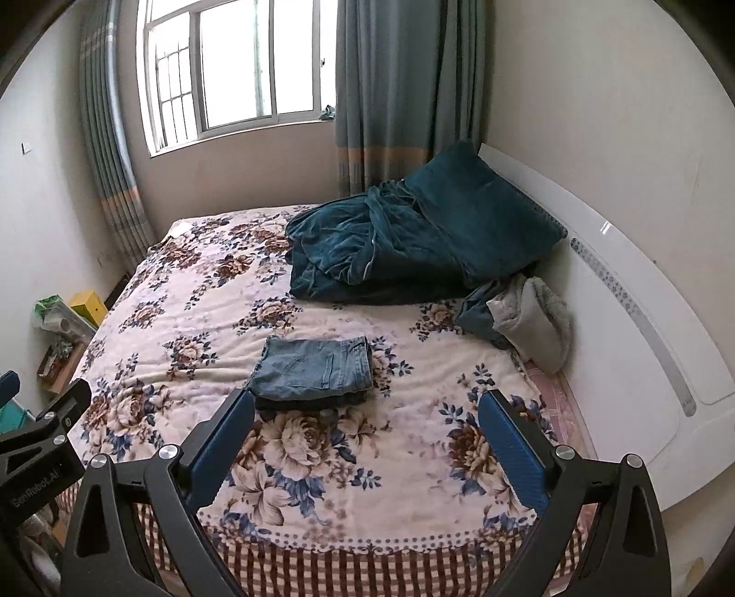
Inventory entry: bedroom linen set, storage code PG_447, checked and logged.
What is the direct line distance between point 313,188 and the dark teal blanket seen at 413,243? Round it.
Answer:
39in
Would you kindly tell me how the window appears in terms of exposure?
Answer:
The window panes are very bright and look overexposed.
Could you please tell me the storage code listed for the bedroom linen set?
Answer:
The storage code listed for the bedroom linen set is PG_447.
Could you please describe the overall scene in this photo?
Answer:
The photo shows a bedroom with a large bed covered in a floral spread, with some folded denim and dark teal bedding lying on it. A curtained window is at the back, a white headboard runs along the right side, and a few items are stacked by the left wall. Black gripper fingers with blue pads reach in from the bottom of the view.
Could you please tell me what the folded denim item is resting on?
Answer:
On the floral bedspread
